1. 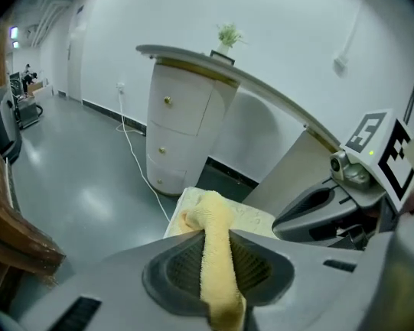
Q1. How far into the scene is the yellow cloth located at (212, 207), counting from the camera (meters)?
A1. 0.114 metres.

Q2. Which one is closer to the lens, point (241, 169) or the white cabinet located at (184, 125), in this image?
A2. The white cabinet located at (184, 125).

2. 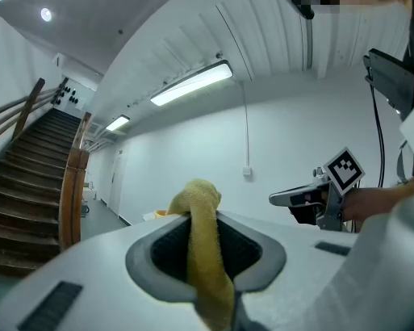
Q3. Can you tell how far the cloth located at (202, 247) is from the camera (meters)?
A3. 0.088 metres.

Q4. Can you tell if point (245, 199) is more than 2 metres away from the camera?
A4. No.

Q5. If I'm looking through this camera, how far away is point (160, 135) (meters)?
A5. 2.234 metres.

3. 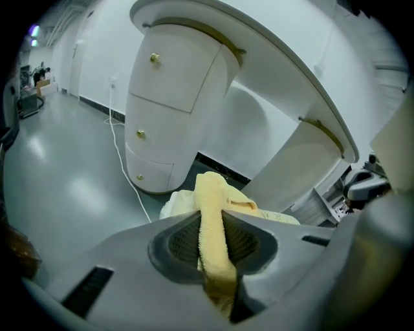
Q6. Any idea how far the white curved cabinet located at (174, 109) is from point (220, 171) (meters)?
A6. 0.785 metres.

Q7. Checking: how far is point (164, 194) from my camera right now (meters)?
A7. 0.538 metres.

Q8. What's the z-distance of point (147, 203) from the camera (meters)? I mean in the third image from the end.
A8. 0.681 metres.

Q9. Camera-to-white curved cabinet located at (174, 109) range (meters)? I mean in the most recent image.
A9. 0.254 metres.

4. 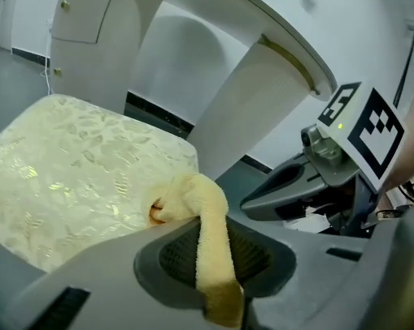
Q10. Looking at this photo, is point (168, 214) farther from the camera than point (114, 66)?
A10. No.

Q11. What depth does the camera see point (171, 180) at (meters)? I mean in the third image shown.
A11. 0.482 metres.

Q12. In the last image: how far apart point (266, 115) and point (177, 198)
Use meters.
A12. 0.395 metres.

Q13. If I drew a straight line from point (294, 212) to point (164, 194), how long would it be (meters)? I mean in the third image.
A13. 1.583 metres.

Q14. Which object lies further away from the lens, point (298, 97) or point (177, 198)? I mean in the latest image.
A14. Point (298, 97).

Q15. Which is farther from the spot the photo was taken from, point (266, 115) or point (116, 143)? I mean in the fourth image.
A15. Point (266, 115).

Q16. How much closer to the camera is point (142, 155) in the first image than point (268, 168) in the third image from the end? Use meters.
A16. 0.240 metres.

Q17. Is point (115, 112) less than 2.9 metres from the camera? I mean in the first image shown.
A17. Yes.

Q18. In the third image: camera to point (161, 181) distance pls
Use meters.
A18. 0.448 metres.

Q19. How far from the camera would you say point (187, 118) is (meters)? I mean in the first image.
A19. 0.436 metres.

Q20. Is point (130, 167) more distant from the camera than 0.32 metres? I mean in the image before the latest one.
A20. Yes.

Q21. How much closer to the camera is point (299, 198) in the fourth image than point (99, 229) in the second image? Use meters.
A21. 1.641 metres.

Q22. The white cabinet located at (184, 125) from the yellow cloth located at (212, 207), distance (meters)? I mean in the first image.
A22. 0.407 metres.

